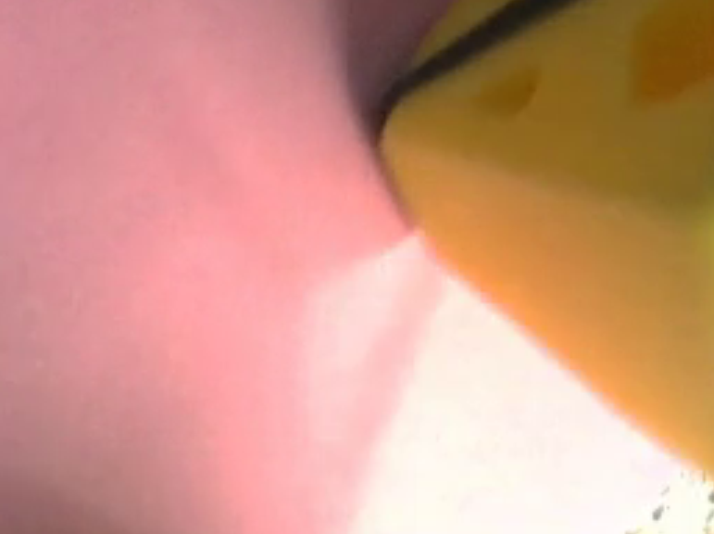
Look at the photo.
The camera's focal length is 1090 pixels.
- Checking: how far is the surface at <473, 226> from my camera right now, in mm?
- 80 millimeters
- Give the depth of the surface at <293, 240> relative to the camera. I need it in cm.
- 8.3 centimeters
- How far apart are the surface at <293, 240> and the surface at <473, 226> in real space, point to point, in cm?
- 1.4 centimeters
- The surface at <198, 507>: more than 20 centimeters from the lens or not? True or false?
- false
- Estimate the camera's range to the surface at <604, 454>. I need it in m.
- 0.123 meters
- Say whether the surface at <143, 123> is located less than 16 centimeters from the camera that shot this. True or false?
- true
